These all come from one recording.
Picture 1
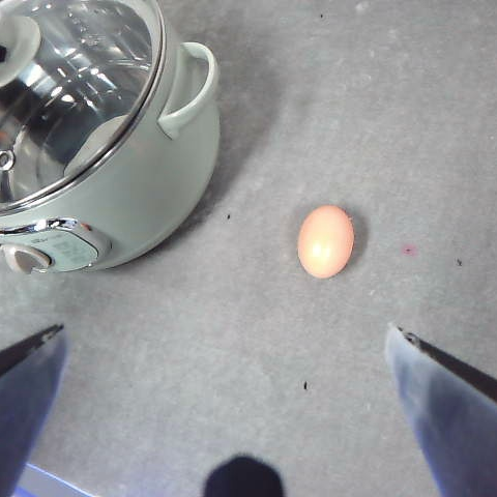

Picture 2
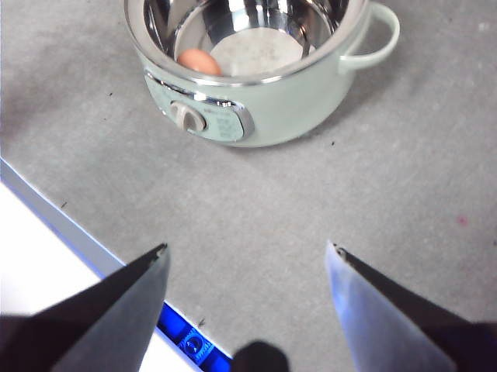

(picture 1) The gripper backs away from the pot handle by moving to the right.
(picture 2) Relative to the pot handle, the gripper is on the left.
